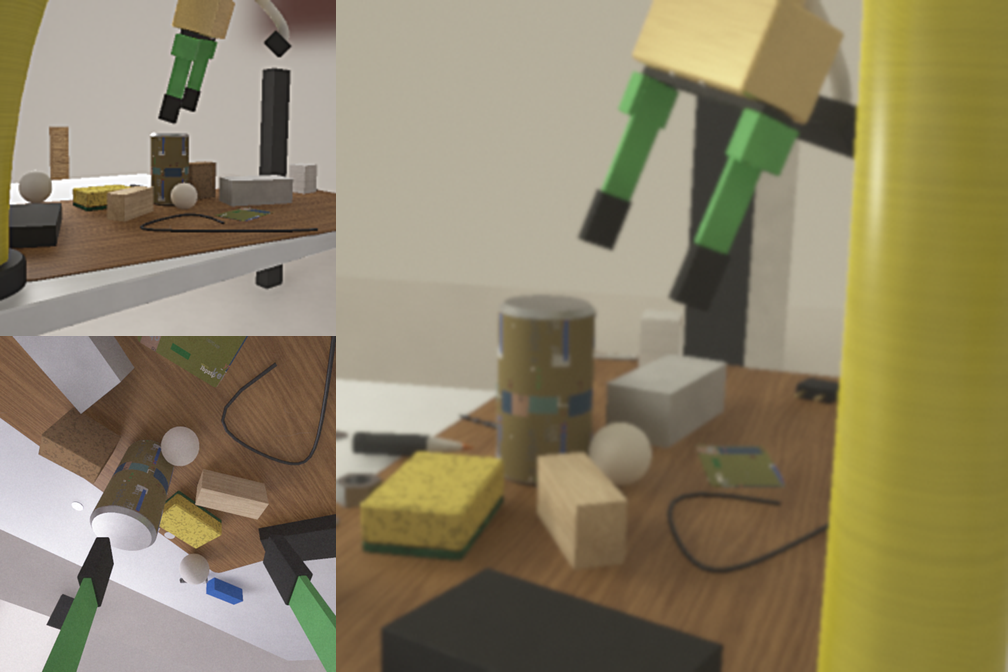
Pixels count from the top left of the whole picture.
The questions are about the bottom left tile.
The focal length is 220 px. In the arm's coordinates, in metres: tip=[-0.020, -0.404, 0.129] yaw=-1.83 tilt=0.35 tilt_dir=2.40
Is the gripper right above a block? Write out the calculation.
Block: at (231, 494)
Spot straight below the gripper: (201, 442)
Error right in the image ~ 0.043 m
Error up in the image ~ -0.045 m
Image right, in the arm's axes = (cos(yaw), sin(yaw)) = (cos(-1.83), sin(-1.83)) = (-0.256, -0.967)
Image up, in the arm's axes = (-sin(yaw), cos(yaw)) = (0.967, -0.256)
Move = error right * image right + error up * image up = 0.043 * (-0.256, -0.967) + (-0.045) * (0.967, -0.256) = (-0.055, -0.030) m
Goal = tip + move = (-0.020, -0.404) + (-0.055, -0.030) = (-0.075, -0.434) m
Distance to move = sqrt((-0.055)**2 + (-0.030)**2) = 0.063 m
Lined up (within 0.02 m)? 0.063 >= 0.02, so no
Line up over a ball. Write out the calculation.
Ball: at (180, 445)
Spot straight below the gripper: (201, 442)
Error right in the image ~ -0.021 m
Error up in the image ~ 0.016 m
Image right, in the arm's axes = (cos(yaw), sin(yaw)) = (cos(-1.83), sin(-1.83)) = (-0.256, -0.967)
Image up, in the arm's axes = (-sin(yaw), cos(yaw)) = (0.967, -0.256)
Move = error right * image right + error up * image up = -0.021 * (-0.256, -0.967) + 0.016 * (0.967, -0.256) = (0.021, 0.016) m
Goal = tip + move = (-0.020, -0.404) + (0.021, 0.016) = (0.001, -0.388) m
Distance to move = sqrt(0.021**2 + 0.016**2) = 0.026 m
Lined up already (within 0.02 m)? 0.026 >= 0.02, so no
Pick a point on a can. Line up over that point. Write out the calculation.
Can: at (134, 498)
Spot straight below the gripper: (201, 442)
Error right in the image ~ -0.053 m
Error up in the image ~ -0.002 m
Image right, in the arm's axes = (cos(yaw), sin(yaw)) = (cos(-1.83), sin(-1.83)) = (-0.256, -0.967)
Image up, in the arm's axes = (-sin(yaw), cos(yaw)) = (0.967, -0.256)
Move = error right * image right + error up * image up = -0.053 * (-0.256, -0.967) + (-0.002) * (0.967, -0.256) = (0.012, 0.052) m
Goal = tip + move = (-0.020, -0.404) + (0.012, 0.052) = (-0.008, -0.352) m
Distance to move = sqrt(0.012**2 + 0.052**2) = 0.053 m
Lined up already (within 0.02 m)? 0.053 >= 0.02, so no
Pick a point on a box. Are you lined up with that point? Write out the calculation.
Box: at (78, 444)
Spot straight below the gripper: (201, 442)
Error right in the image ~ -0.126 m
Error up in the image ~ 0.017 m
Image right, in the arm's axes = (cos(yaw), sin(yaw)) = (cos(-1.83), sin(-1.83)) = (-0.256, -0.967)
Image up, in the arm's axes = (-sin(yaw), cos(yaw)) = (0.967, -0.256)
Move = error right * image right + error up * image up = -0.126 * (-0.256, -0.967) + 0.017 * (0.967, -0.256) = (0.049, 0.117) m
Goal = tip + move = (-0.020, -0.404) + (0.049, 0.117) = (0.029, -0.287) m
Distance to move = sqrt(0.049**2 + 0.117**2) = 0.127 m
Lined up (within 0.02 m)? 0.127 >= 0.02, so no
